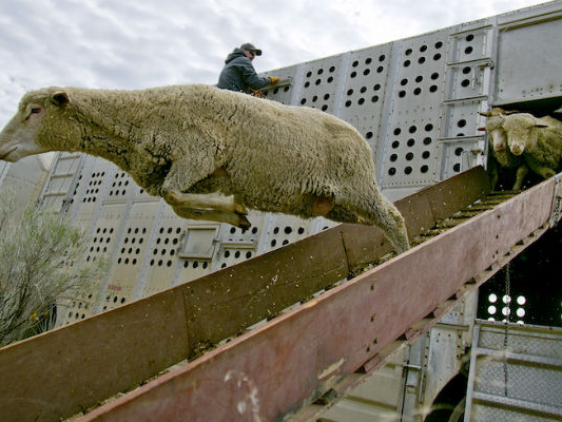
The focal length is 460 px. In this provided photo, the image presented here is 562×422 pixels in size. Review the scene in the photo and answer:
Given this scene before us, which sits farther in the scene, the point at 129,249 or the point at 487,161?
the point at 129,249

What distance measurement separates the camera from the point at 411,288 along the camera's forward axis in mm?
2503

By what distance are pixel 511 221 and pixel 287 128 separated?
187 cm

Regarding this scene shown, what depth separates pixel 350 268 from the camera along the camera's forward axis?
4382 mm

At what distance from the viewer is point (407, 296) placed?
97.8 inches

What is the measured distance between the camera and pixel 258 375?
1.70m

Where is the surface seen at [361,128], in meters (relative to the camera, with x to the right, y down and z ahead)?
(1.19, -1.23, 6.79)

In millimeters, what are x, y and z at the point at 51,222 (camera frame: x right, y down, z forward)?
(-4678, 225, 9488)

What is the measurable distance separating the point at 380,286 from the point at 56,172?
11489 millimetres

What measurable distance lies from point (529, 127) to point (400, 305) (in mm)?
3676

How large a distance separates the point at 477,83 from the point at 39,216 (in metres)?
8.96

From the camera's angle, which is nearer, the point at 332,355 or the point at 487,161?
the point at 332,355

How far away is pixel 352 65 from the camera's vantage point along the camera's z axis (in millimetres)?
7280

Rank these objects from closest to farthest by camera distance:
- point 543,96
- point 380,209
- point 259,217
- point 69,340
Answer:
point 69,340
point 380,209
point 543,96
point 259,217

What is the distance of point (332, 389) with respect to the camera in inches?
79.1

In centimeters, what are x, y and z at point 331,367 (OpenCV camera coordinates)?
(22, 69, 201)

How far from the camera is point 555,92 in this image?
545 cm

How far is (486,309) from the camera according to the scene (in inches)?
265

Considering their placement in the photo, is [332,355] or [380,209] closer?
[332,355]

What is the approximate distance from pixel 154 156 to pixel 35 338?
131 cm

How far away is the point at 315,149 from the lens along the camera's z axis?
138 inches

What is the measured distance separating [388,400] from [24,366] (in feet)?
12.3

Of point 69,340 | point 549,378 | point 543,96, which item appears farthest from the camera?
point 543,96
